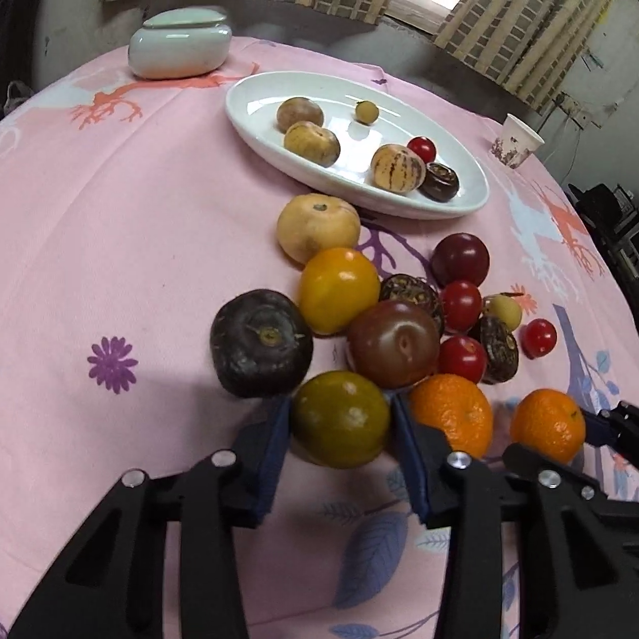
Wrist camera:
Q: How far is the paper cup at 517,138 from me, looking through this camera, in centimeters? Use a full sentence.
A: The paper cup at 517,138 is at a depth of 35.5 cm.
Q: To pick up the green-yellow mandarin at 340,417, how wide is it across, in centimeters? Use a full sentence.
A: The green-yellow mandarin at 340,417 is approximately 3.7 cm in width.
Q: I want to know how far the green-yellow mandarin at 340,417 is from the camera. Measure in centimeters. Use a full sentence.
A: The estimated depth of the green-yellow mandarin at 340,417 from the camera is 10.6 cm.
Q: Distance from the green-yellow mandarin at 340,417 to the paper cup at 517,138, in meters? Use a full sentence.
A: As the crow flies, the paper cup at 517,138 to the green-yellow mandarin at 340,417 is 0.479 m.
